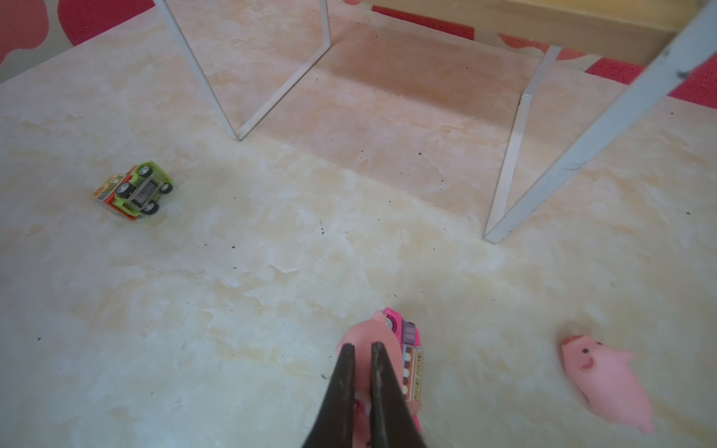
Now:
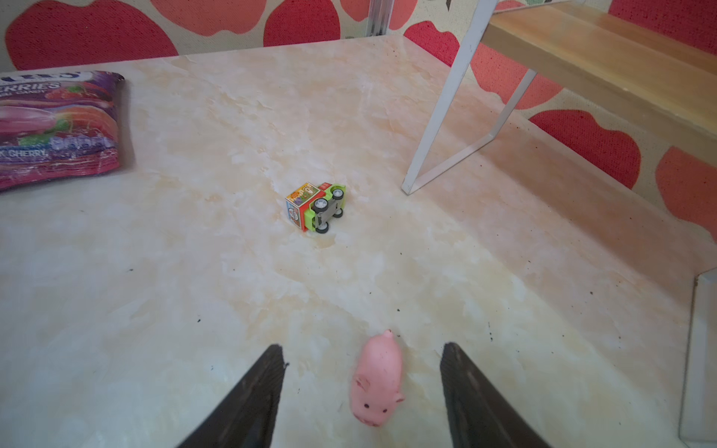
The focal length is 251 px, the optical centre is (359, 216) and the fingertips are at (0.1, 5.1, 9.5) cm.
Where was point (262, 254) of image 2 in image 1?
[94, 258]
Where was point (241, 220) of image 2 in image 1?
[67, 238]
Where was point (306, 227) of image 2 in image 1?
[131, 215]
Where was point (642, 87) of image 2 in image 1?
out of view
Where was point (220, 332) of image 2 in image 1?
[61, 339]
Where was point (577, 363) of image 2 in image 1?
[401, 218]
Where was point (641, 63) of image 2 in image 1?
out of view
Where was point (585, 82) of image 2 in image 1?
out of view
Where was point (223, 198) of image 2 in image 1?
[45, 225]
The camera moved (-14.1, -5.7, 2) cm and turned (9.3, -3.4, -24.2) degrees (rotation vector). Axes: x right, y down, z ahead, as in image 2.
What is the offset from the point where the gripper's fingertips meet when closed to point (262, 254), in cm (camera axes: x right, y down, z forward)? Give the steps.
Same point in image 1: (94, 258)
Lens distortion: small
Without the rotation = (94, 258) rotated by (-9.3, 3.4, 24.2) degrees = (120, 191)
Shift in x = 120 − 262 = -142 px
Pixels from centre = 120 − 359 = -239 px
Depth = (focal length × move right − pixels from centre × move ahead) ÷ shift = (251 × (-14.1) − (-239) × 2) ÷ (-142) = (-3539.1 − (-478)) ÷ (-142) = -3061.1 ÷ (-142) = 21.6 cm
Right of the camera ≈ -8.3 cm
Down from the camera ≈ 3.1 cm
Offset = (right, down, depth) − fingertips = (-8.3, 3.1, 21.6) − (0.1, 5.1, 9.5) = (-8.4, -2.0, 12.1) cm
If I closed now, would that point be between the fingertips? no
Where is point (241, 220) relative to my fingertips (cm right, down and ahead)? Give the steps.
Same point in image 1: (67, 238)
Lens distortion: small
Without the rotation = (67, 238) rotated by (-9.3, 3.4, 24.2) degrees = (110, 165)
Shift in x = 110 − 241 = -131 px
Pixels from centre = 110 − 359 = -249 px
Depth = (focal length × move right − pixels from centre × move ahead) ÷ shift = (251 × (-14.1) − (-249) × 2) ÷ (-131) = (-3539.1 − (-498)) ÷ (-131) = -3041.1 ÷ (-131) = 23.2 cm
Right of the camera = (x − centre x) × depth ÷ focal length = (241 − 359) × 23.2 ÷ 251 = -10.9 cm
Down from the camera = (y − centre y) × depth ÷ focal length = (220 − 216) × 23.2 ÷ 251 = 0.4 cm
Offset = (right, down, depth) − fingertips = (-10.9, 0.4, 23.2) − (0.1, 5.1, 9.5) = (-11.0, -4.7, 13.7) cm
If I closed now, would that point be between the fingertips? no
